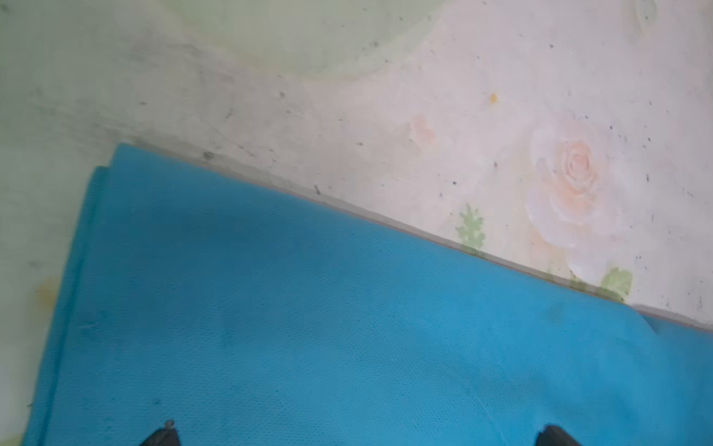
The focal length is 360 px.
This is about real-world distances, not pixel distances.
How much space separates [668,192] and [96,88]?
1.333ft

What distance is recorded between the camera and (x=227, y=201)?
0.498 feet

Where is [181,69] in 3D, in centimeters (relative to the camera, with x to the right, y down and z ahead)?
(-7.4, -6.0, 15.9)

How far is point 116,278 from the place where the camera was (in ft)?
0.433

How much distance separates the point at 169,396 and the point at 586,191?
28.5 cm

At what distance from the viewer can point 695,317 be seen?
321 millimetres

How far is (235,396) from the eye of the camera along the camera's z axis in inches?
6.12

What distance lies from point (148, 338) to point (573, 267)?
0.860ft

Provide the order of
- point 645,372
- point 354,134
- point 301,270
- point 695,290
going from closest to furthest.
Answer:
point 301,270 < point 354,134 < point 645,372 < point 695,290

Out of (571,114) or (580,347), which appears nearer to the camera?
(580,347)

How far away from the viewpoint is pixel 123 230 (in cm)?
13.1

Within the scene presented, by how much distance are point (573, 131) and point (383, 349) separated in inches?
7.97

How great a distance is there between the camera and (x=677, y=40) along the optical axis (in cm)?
33.1

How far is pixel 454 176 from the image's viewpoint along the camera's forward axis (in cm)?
21.6

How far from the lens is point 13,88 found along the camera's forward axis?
0.442 ft

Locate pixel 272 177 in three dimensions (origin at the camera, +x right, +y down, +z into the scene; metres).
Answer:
(-0.039, -0.019, 0.171)

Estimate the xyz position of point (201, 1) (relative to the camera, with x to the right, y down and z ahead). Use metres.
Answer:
(-0.067, -0.089, 0.164)

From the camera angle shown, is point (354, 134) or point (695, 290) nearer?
point (354, 134)

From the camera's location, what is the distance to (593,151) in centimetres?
27.2

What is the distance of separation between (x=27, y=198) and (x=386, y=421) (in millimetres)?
175

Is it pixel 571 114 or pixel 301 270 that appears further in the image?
pixel 571 114

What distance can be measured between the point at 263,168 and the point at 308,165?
2.1 centimetres

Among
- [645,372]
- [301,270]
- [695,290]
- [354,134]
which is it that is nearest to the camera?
[301,270]
